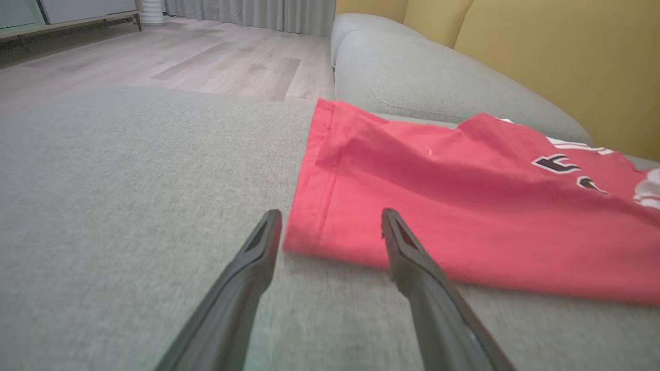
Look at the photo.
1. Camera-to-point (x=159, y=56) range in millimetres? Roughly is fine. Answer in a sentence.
In this image, the depth of point (x=159, y=56) is roughly 1606 millimetres.
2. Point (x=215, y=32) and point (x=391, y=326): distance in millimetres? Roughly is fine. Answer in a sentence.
Point (x=215, y=32) and point (x=391, y=326) sit about 3135 millimetres from each other.
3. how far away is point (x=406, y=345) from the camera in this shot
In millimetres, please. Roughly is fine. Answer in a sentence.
The estimated depth of point (x=406, y=345) from the camera is 107 millimetres.
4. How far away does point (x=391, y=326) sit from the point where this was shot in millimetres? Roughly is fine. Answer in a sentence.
The distance from the camera to point (x=391, y=326) is 112 millimetres.
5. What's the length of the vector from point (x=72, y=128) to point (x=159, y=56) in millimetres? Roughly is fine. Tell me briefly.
Straight-line distance, point (x=72, y=128) to point (x=159, y=56): 1866 millimetres.
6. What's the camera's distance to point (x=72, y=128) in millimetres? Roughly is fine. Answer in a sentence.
The depth of point (x=72, y=128) is 210 millimetres.
